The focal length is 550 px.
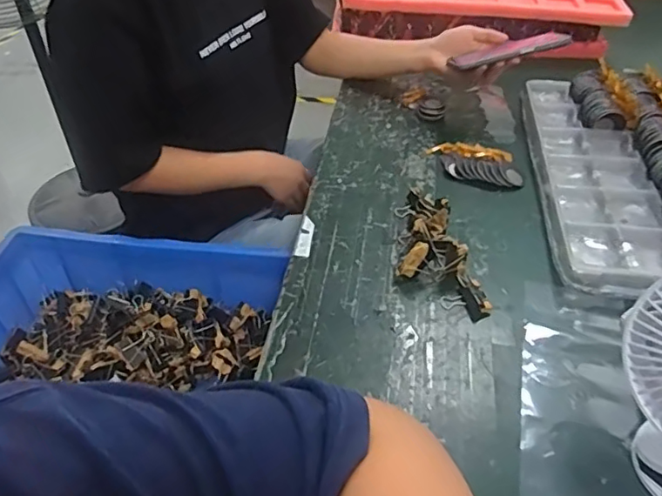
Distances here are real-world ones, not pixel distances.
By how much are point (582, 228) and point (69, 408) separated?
59.6 cm

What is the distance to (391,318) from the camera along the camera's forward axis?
586 millimetres

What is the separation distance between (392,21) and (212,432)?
36.70 inches

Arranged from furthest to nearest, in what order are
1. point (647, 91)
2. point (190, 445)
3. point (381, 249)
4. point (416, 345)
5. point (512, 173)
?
point (647, 91) → point (512, 173) → point (381, 249) → point (416, 345) → point (190, 445)

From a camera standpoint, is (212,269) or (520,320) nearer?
(520,320)

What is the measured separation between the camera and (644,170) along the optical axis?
73.5 centimetres

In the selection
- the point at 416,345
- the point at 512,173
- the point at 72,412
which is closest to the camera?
the point at 72,412

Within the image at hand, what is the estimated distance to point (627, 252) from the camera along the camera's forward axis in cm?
62.8

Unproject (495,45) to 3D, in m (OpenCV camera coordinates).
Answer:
(0.259, -0.320, 0.877)

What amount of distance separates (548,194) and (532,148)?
0.316 ft

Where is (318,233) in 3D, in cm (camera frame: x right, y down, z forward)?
(-1.6, -1.8, 67.8)

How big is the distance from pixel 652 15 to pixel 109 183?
126.3cm

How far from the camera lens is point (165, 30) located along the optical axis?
0.713m

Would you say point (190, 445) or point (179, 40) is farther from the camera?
point (179, 40)

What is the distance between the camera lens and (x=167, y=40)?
718mm

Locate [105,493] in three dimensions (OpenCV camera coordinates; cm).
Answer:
(-8.5, 9.2, 20.8)

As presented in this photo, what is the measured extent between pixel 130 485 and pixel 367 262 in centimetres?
45.5

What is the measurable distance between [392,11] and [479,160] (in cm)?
41.3

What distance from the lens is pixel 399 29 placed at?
102.1 cm

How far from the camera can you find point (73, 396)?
0.758 feet

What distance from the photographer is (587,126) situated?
0.813m

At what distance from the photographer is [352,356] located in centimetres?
55.1

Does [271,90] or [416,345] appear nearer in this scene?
[416,345]
